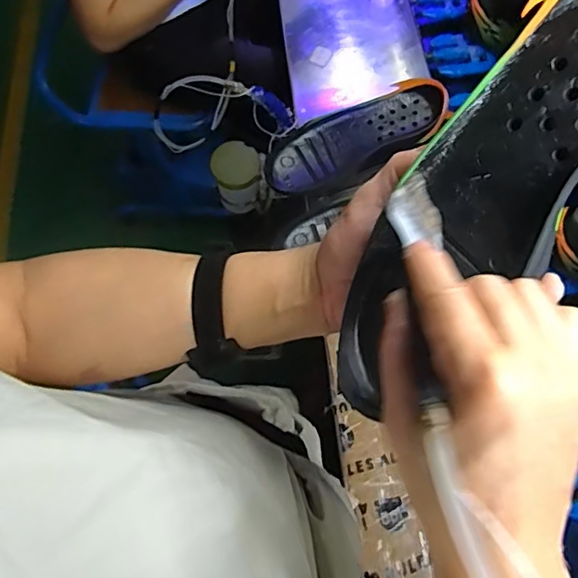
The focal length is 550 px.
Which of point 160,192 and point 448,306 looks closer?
point 448,306

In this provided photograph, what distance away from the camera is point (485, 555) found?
21.5 centimetres

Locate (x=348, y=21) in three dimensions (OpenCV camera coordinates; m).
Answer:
(0.109, -0.493, 0.953)

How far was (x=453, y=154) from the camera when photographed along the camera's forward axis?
30.8cm

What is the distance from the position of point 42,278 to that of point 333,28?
0.766 meters

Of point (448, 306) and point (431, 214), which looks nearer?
point (448, 306)

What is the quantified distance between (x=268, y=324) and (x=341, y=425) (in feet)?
1.244

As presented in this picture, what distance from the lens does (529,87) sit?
0.926 feet

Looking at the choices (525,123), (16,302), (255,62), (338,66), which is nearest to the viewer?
(525,123)

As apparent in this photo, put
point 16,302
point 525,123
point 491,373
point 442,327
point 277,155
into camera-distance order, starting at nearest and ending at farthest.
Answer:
point 491,373 → point 442,327 → point 525,123 → point 16,302 → point 277,155

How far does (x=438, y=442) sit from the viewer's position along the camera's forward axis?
0.209 meters

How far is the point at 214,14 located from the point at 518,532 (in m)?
1.133

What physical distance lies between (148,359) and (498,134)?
277 millimetres

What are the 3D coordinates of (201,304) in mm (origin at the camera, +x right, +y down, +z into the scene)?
(-59, 8, 395)

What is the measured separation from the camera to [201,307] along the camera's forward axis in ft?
1.294

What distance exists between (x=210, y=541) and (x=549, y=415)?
0.179 m

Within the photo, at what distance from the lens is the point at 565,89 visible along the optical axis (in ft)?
0.886

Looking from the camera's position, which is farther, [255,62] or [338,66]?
[255,62]

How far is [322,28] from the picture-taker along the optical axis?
955 millimetres

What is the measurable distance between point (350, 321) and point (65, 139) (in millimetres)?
1771

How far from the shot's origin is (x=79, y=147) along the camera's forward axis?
6.038 feet

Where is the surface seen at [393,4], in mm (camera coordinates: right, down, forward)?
(191, -527, 941)

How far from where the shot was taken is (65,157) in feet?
6.091
